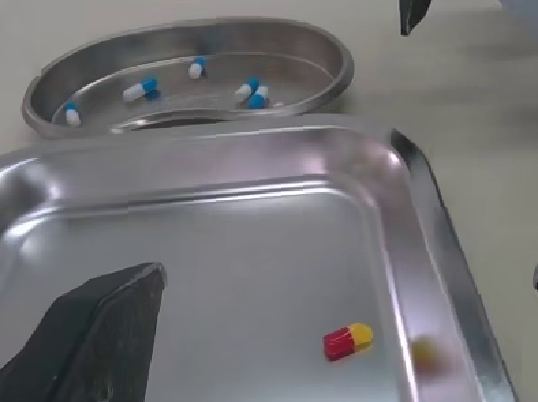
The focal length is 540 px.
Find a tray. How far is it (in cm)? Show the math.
Location: (305, 66)
Edges: (28, 89), (352, 58)
Size in the image = sqrt((352 - 28)^2 + (89 - 58)^2) = 325 px
Real size ≈ 17.9 cm
Distance = focal length * real size / size in the image = 540 * 17.9 / 325 = 29.7 cm
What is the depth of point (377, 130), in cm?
23.7
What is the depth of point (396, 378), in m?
0.18
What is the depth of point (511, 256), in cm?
21.3
